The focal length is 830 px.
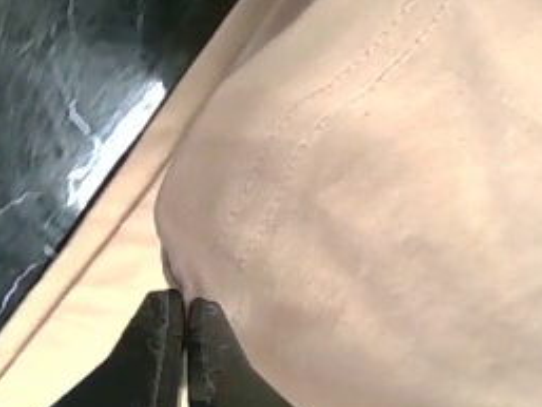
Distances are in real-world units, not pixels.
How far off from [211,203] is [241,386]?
0.095 meters

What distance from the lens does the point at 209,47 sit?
0.583ft

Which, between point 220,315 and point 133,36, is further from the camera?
point 133,36

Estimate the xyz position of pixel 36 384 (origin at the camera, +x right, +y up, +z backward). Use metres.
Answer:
(-0.066, -0.051, -0.226)

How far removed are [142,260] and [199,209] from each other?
0.027m

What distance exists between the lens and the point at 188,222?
18.8 centimetres

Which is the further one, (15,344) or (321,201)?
(15,344)

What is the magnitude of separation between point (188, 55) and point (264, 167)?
1.20 inches

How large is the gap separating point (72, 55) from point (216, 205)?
1.83 inches

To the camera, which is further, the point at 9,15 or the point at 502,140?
the point at 502,140

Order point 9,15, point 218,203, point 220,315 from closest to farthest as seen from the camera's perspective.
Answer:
point 220,315 → point 9,15 → point 218,203

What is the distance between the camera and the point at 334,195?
0.194m

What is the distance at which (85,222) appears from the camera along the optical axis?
7.83 inches

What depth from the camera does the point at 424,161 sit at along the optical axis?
192mm

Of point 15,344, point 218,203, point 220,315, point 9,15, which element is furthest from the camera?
point 15,344

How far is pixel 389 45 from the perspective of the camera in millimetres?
175

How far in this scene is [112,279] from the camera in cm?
20.8

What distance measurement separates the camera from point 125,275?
208 mm

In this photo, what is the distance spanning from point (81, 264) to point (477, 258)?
0.099 metres

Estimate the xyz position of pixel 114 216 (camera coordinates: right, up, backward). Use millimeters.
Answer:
(-38, -3, -198)

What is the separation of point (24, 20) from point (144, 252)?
65 millimetres

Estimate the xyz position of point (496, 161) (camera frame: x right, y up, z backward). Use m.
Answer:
(0.051, 0.010, -0.194)

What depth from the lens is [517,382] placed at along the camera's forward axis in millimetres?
232
